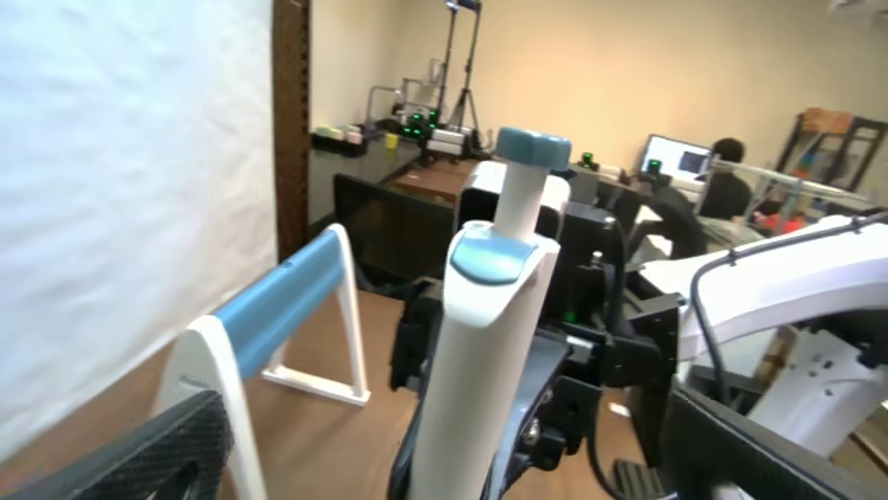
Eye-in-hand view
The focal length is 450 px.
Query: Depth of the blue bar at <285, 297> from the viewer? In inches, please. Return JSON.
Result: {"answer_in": 18.9}
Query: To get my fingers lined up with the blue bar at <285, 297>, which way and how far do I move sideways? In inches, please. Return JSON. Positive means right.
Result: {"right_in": -7.2}
